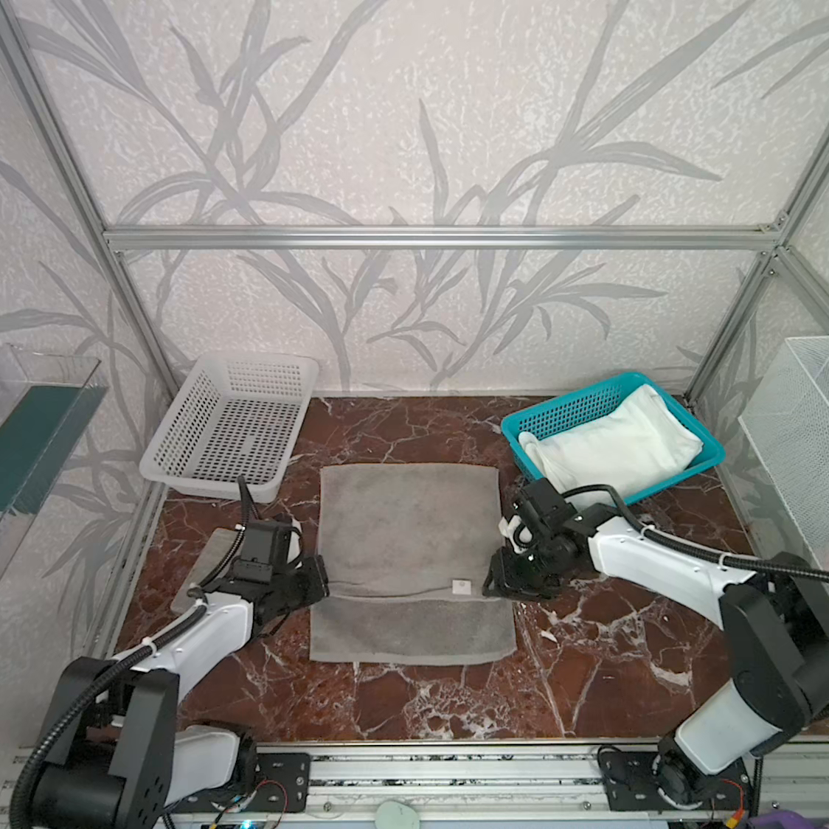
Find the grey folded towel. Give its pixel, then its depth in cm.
(405, 547), 98.5 cm
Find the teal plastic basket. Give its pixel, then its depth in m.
(578, 406), 1.129 m
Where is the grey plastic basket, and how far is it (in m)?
(237, 418), 1.204 m
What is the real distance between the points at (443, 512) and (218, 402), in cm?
57.2
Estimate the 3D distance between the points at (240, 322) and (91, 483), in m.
0.423
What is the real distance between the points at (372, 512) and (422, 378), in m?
0.370
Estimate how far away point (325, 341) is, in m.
1.182
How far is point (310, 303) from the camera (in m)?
1.104
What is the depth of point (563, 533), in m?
0.677
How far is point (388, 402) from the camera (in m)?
1.239
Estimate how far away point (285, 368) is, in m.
1.189
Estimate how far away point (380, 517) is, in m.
1.026
